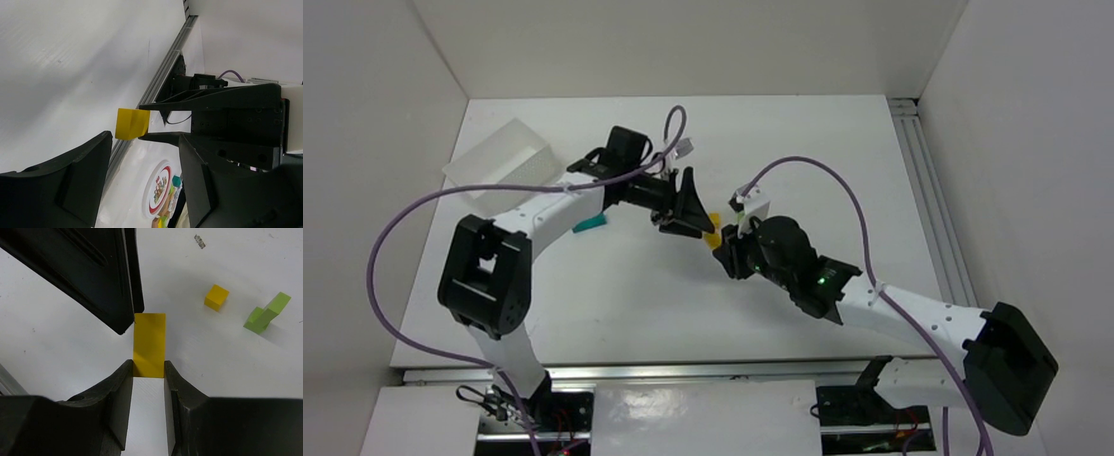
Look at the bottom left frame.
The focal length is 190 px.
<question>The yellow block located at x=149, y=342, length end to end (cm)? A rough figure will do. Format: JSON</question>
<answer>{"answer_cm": 5}</answer>
